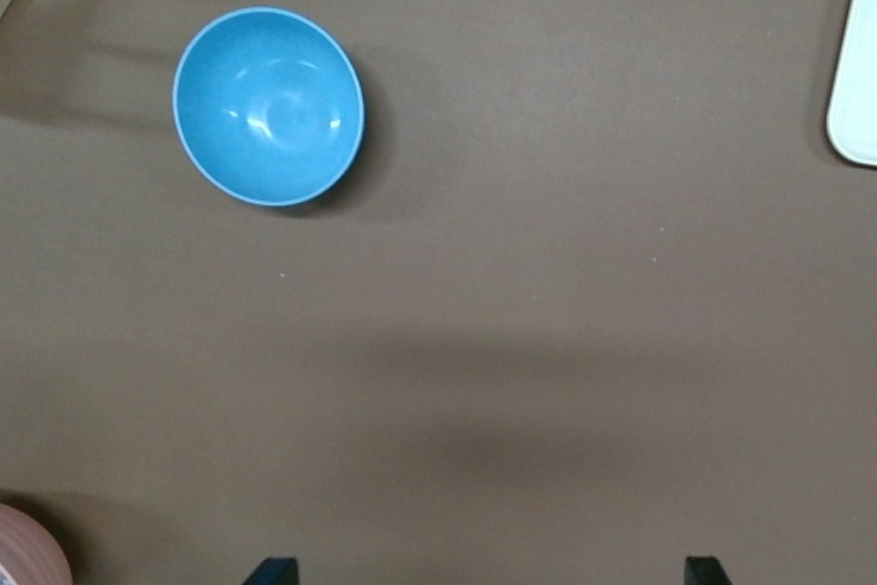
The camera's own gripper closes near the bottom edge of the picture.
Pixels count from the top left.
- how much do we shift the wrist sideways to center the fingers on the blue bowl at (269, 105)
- Left 7.6 in
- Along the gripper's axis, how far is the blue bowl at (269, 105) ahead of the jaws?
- 13.7 in
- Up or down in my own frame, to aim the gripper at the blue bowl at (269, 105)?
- Up
